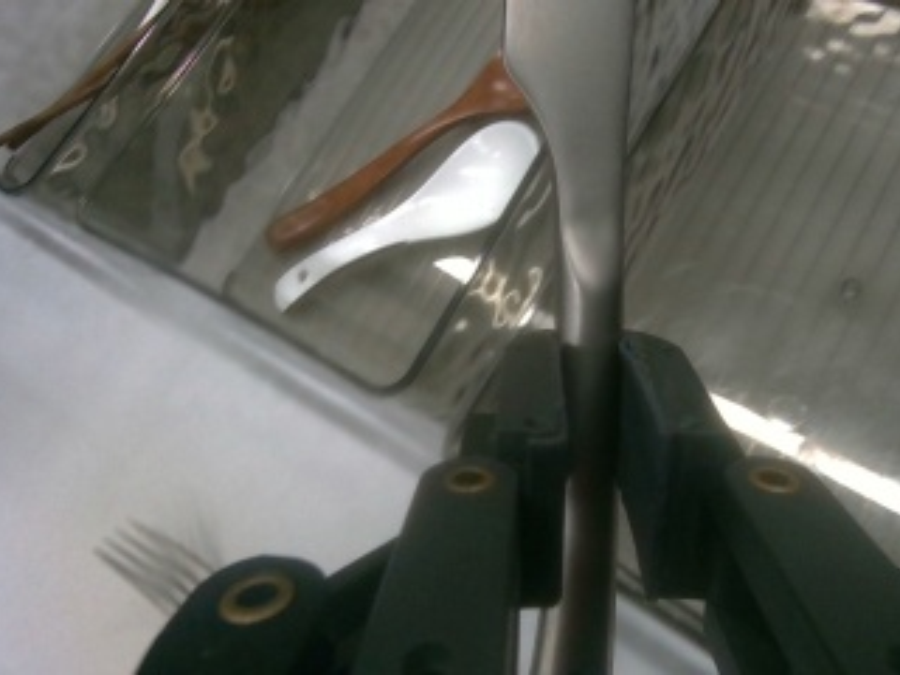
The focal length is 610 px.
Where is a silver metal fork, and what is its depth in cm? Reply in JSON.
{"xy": [147, 555], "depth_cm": 25.6}
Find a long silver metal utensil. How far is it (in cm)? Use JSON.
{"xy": [569, 35], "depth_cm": 8.8}
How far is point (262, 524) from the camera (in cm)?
25.0
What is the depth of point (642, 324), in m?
0.242
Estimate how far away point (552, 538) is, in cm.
7.1
